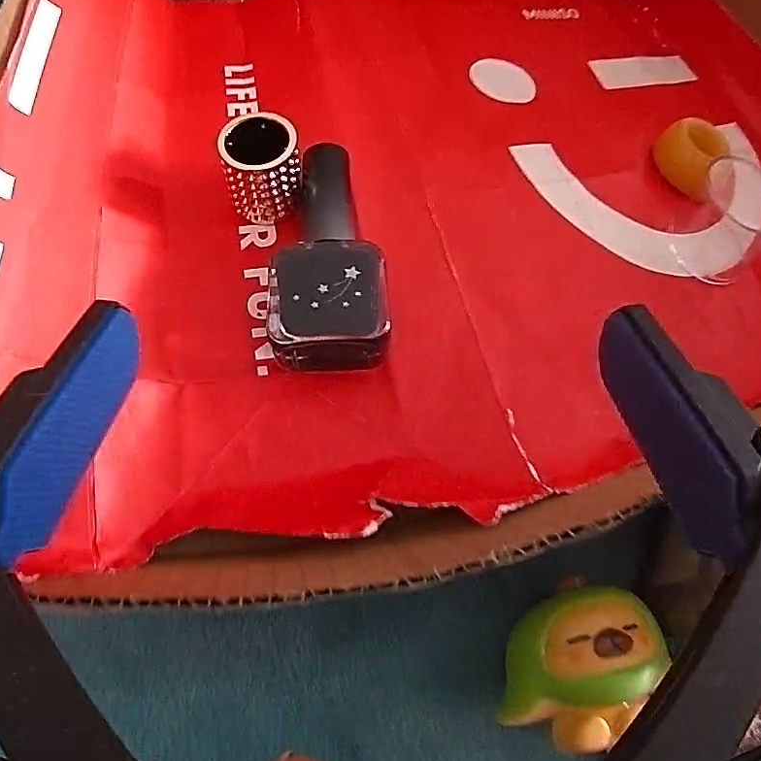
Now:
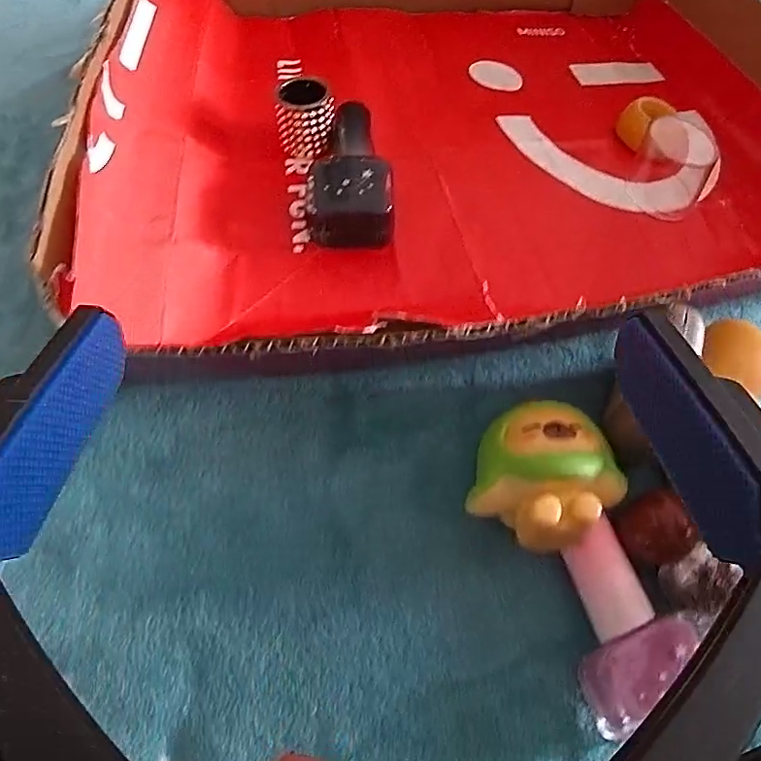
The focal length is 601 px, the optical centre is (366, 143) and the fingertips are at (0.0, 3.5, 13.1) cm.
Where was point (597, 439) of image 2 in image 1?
[653, 636]
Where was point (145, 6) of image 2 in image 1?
[45, 12]
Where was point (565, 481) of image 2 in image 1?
[618, 705]
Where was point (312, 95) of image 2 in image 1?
[269, 144]
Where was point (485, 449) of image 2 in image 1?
[518, 652]
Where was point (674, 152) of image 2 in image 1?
[720, 191]
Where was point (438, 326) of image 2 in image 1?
[460, 518]
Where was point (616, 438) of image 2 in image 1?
[670, 622]
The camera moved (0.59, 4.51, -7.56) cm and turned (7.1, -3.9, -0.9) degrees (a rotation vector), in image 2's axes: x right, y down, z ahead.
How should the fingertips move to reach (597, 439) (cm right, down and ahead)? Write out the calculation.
Match in image 1: (653, 636)
Lens distortion: too large to triangulate
Depth ~ 14.9 cm
Right of the camera ~ 6.7 cm
Down from the camera ~ 8.5 cm
Offset = (right, down, depth) - fingertips = (6.7, 8.5, 14.9) - (0.0, 3.5, 13.1) = (6.7, 5.0, 1.8) cm
Between the fingers? no
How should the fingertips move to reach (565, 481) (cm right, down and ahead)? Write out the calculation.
Match in image 1: (618, 705)
Lens distortion: too large to triangulate
Depth ~ 13.6 cm
Right of the camera ~ 5.3 cm
Down from the camera ~ 9.1 cm
Offset = (right, down, depth) - fingertips = (5.3, 9.1, 13.6) - (0.0, 3.5, 13.1) = (5.3, 5.6, 0.5) cm
Between the fingers? no
